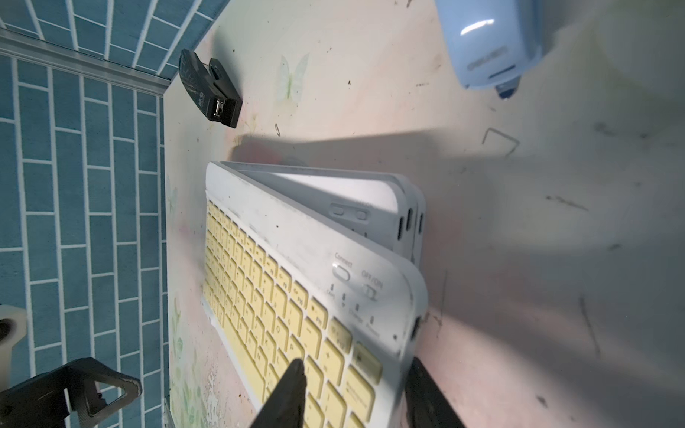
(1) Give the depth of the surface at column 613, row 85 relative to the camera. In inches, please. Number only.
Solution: 2.9
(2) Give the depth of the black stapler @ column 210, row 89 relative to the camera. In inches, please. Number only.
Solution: 10.2
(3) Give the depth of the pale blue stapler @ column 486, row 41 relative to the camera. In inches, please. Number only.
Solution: 3.0
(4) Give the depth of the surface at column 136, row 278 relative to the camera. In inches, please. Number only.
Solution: 23.2
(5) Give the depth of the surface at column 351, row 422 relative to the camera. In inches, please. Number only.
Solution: 3.5
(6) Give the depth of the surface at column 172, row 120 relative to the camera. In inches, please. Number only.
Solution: 20.6
